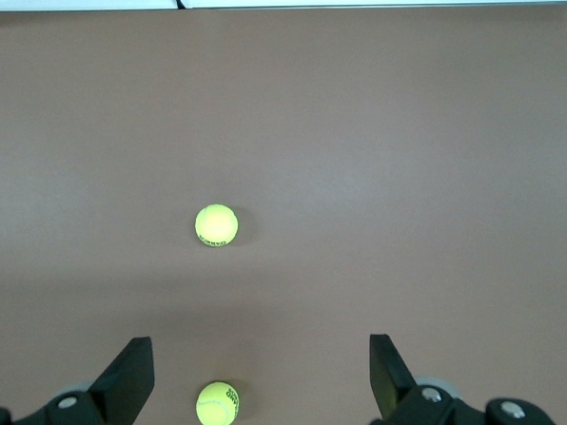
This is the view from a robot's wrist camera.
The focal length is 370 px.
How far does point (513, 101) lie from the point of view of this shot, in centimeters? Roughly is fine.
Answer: 64
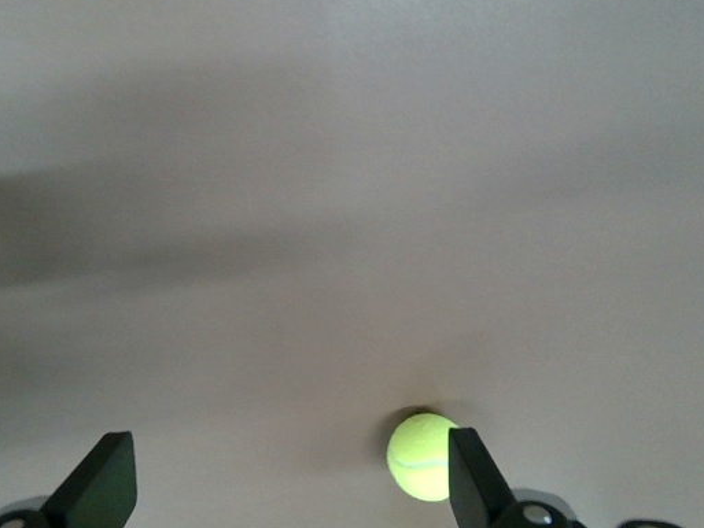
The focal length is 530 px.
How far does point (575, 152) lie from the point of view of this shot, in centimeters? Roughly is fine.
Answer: 39
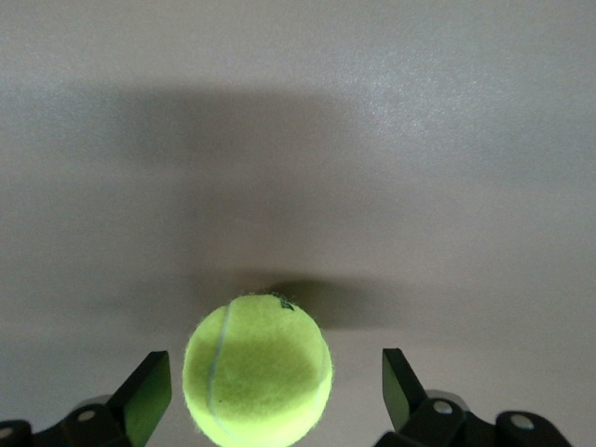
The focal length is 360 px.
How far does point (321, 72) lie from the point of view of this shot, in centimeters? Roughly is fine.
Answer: 16
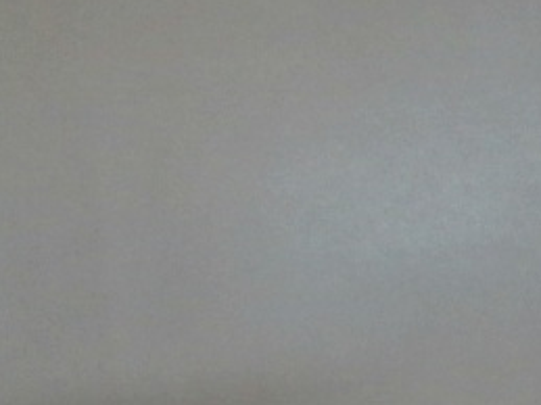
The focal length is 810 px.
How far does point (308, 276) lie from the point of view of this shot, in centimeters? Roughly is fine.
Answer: 61
